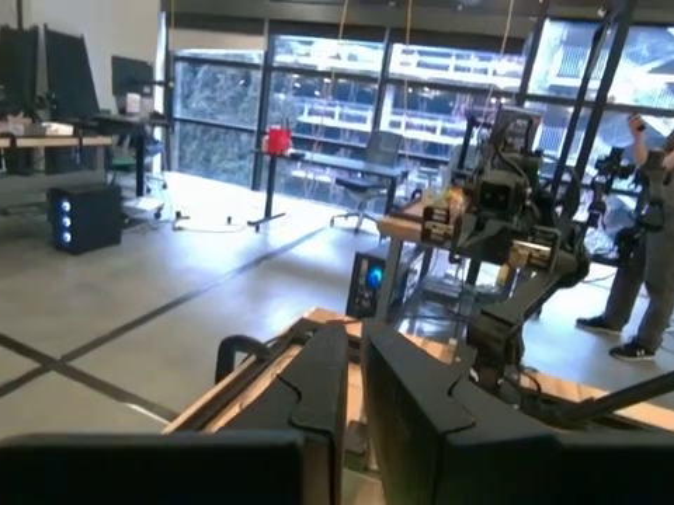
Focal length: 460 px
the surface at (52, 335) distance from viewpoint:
2.3 metres.
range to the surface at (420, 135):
4.8 metres.
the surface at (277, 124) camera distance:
5.2 metres.
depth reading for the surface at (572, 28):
4.2 metres.
